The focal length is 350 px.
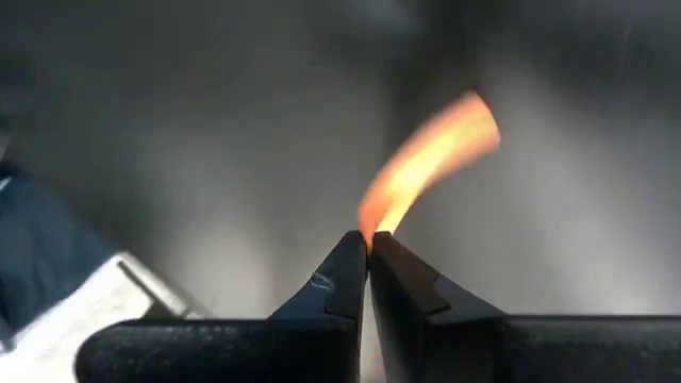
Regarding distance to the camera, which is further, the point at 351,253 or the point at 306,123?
the point at 306,123

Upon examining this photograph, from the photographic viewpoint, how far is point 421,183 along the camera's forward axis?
132 mm

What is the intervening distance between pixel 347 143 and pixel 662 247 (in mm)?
121

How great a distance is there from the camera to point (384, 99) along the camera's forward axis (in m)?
0.121

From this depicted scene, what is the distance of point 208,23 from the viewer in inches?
4.82

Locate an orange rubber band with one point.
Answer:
[427, 160]

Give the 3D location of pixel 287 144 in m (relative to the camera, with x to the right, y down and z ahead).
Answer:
(-0.021, -0.019, 0.143)

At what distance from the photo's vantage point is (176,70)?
0.451 ft

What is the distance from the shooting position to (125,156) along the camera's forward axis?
17.6 centimetres

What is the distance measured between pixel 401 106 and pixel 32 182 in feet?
0.772

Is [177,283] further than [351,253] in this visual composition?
Yes

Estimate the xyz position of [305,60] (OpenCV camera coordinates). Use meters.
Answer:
(-0.012, -0.045, 0.120)

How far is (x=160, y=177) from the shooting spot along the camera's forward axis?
0.583 ft

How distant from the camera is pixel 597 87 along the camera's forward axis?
0.101m

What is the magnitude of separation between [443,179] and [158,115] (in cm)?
12.6

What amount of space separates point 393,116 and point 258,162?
0.064m

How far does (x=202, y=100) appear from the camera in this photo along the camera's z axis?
14.2 cm
